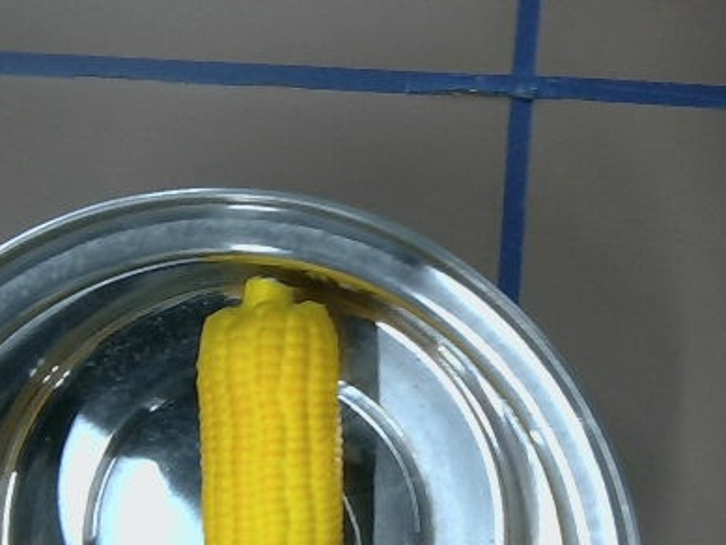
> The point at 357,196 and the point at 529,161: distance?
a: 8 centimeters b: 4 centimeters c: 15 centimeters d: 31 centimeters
a
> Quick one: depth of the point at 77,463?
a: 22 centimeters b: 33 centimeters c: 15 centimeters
b
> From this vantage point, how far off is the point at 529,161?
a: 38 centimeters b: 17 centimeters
a
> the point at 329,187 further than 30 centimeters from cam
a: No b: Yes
b
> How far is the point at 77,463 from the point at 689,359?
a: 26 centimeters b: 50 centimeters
a
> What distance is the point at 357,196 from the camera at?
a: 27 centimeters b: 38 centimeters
b
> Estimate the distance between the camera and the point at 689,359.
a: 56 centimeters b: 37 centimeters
b
